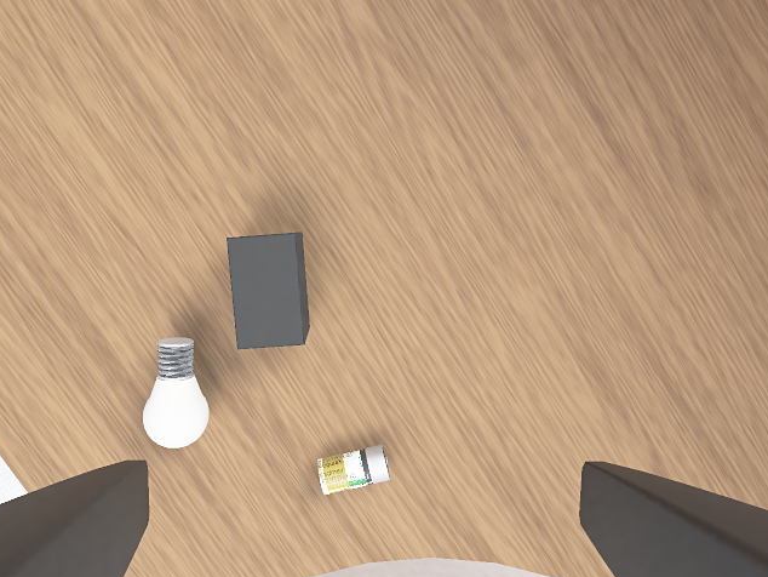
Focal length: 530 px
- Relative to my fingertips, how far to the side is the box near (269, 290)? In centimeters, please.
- Close to 4.5 cm to the left.
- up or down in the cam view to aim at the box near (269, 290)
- I'd say up.
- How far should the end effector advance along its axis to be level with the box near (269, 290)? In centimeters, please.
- 20.6 cm along the approach axis.
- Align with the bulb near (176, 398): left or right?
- From what I can see, left.
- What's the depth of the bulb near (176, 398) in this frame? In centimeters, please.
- I'd estimate 36.4 cm.
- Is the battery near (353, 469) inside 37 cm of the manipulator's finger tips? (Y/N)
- Y
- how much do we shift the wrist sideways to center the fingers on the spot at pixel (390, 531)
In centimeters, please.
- Something like 4.1 cm to the right.
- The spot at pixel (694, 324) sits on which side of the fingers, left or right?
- Looks like right.
